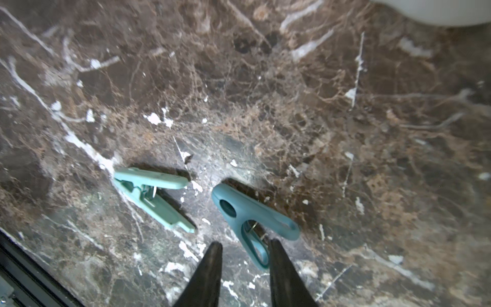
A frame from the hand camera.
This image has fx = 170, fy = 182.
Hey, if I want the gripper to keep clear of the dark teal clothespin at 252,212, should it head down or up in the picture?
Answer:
down
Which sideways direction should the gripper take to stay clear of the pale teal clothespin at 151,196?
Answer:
right
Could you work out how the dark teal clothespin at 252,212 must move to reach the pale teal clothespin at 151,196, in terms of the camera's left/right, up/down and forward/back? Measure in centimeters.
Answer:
7.4cm left, 0.3cm up, 2.5cm forward
